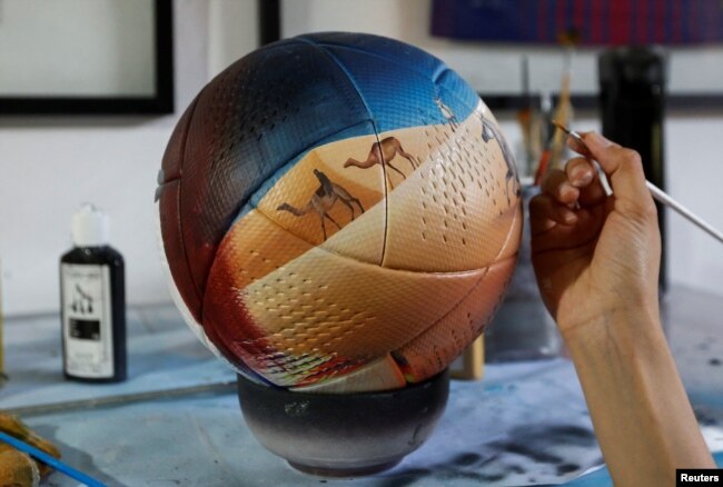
Input: The painted soccer ball width?
(A) 34.2 cm
(B) 20.4 cm
Output: B
Input: I need the width of the black paint bottle.
(A) 4.8 cm
(B) 9.0 cm
Output: A
Input: What size is the dark ceramic ball holder along its longest edge?
(A) 29.1 cm
(B) 47.3 cm
(C) 11.0 cm
(D) 17.9 cm
Output: C
